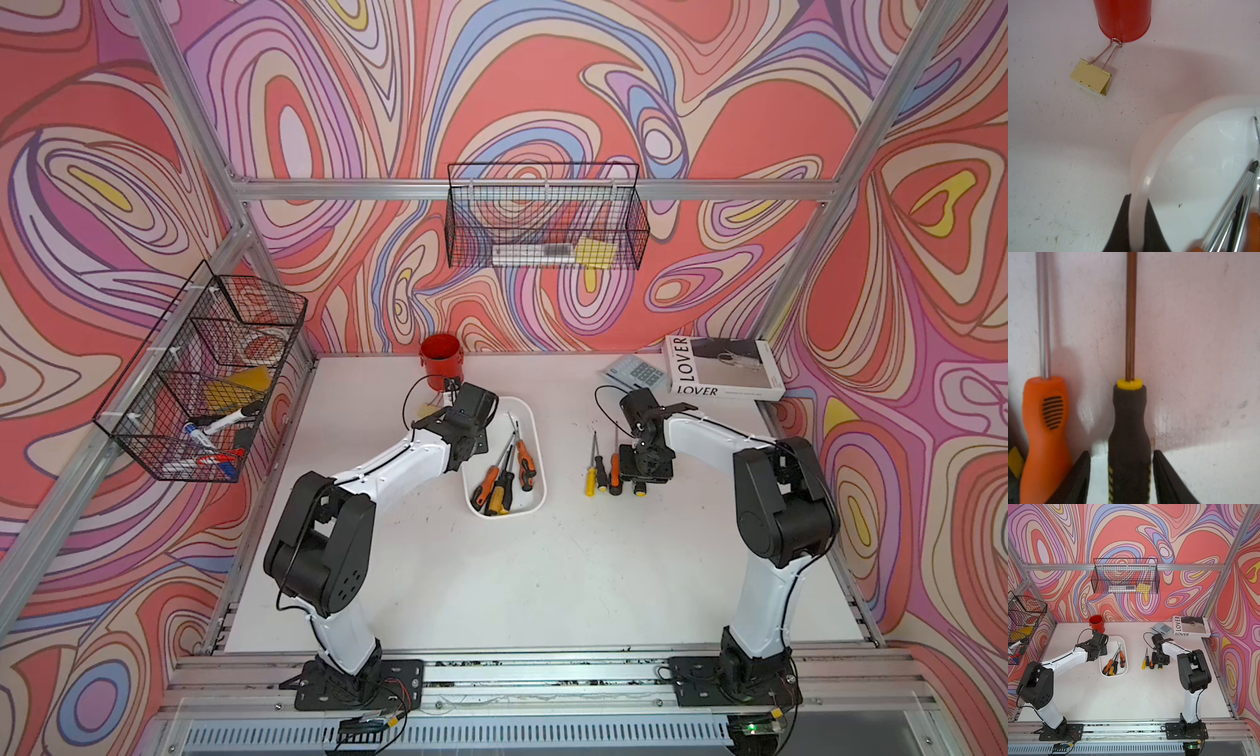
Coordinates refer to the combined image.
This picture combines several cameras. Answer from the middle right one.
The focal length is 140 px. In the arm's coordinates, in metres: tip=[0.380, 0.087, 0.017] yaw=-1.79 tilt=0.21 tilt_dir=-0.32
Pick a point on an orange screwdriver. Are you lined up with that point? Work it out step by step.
Orange screwdriver: pixel (1046, 426)
Going straight down, the gripper lands at: (1126, 458)
Error right in the picture: about -0.041 m
Error up in the picture: about 0.032 m
Picture right, in the arm's axes = (cos(yaw), sin(yaw)) = (cos(-1.79), sin(-1.79)) = (-0.217, -0.976)
Picture up, in the arm's axes = (-sin(yaw), cos(yaw)) = (0.976, -0.217)
Move = error right * picture right + error up * picture up = -0.041 * (-0.217, -0.976) + 0.032 * (0.976, -0.217) = (0.040, 0.033) m
Target = tip + move = (0.380, 0.087) + (0.040, 0.033) = (0.420, 0.120) m
Length of the move = sqrt(0.040^2 + 0.033^2) = 0.052 m
Lined up (within 0.02 m)? 0.052 >= 0.02, so no
